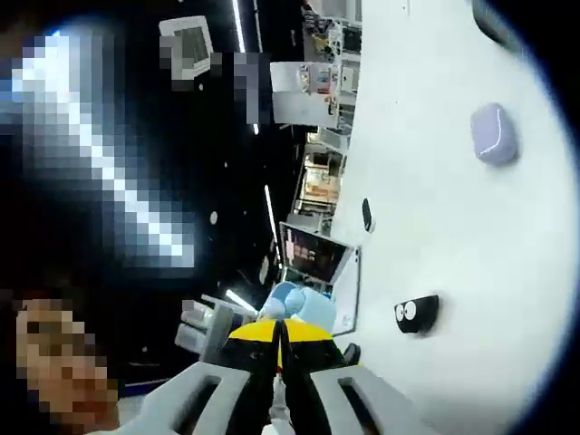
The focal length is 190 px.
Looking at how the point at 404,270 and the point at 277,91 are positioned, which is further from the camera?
the point at 277,91

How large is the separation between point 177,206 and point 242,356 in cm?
274.8

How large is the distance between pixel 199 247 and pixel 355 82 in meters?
3.51

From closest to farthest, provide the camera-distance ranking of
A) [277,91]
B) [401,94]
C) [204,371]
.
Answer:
[204,371] → [401,94] → [277,91]

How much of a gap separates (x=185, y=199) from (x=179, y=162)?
0.55 meters

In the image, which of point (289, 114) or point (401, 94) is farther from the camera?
point (289, 114)

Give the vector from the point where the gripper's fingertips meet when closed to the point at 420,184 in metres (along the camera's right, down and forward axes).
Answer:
(0.147, -0.106, 0.047)

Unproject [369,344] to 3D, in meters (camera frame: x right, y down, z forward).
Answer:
(0.130, 0.175, 0.227)

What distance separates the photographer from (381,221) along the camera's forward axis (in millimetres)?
302

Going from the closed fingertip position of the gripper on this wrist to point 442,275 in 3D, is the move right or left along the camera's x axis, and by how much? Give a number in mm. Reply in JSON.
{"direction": "right", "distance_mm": 122}

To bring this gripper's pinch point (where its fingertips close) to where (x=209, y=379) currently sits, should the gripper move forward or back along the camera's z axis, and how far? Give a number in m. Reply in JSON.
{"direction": "back", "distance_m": 0.081}

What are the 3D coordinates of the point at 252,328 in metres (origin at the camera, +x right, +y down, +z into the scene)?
(-0.016, 0.053, 0.090)

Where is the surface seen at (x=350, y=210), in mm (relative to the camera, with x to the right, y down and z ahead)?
(243, -65, 660)

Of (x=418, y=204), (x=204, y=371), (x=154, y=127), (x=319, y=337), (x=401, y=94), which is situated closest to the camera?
(x=204, y=371)

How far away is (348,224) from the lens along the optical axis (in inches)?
26.11

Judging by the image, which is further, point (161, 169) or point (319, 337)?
point (161, 169)

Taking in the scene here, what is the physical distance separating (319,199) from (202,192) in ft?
11.57

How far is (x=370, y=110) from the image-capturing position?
40.9 centimetres

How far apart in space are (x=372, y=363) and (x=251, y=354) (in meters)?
0.23

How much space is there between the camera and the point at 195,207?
2.73 meters

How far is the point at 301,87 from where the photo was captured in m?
3.02

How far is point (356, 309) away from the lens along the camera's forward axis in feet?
1.14

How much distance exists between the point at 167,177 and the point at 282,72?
297.5cm

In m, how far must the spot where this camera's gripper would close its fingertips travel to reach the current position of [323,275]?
0.59

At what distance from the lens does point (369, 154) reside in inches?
16.89

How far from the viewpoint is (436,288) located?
0.12 m

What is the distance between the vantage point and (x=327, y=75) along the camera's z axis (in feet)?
8.57
